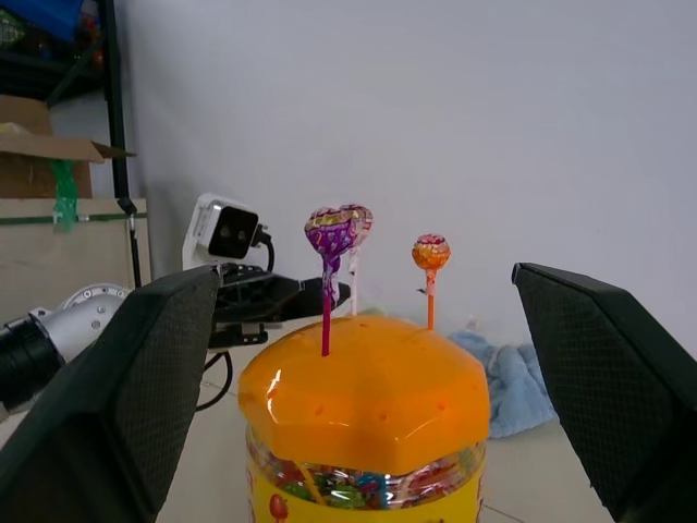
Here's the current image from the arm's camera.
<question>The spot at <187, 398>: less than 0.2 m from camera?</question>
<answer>yes</answer>
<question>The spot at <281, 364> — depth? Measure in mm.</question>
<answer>The spot at <281, 364> lies at roughly 220 mm from the camera.</answer>
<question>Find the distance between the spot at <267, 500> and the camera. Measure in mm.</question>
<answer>The z-distance from the camera to the spot at <267, 500> is 202 mm.</answer>
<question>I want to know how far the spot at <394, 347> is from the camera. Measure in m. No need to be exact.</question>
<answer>The spot at <394, 347> sits 0.22 m from the camera.</answer>
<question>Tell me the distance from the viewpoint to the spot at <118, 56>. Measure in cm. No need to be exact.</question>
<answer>The camera sees the spot at <118, 56> at a depth of 123 cm.</answer>
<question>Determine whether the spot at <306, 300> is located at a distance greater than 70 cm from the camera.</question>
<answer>no</answer>
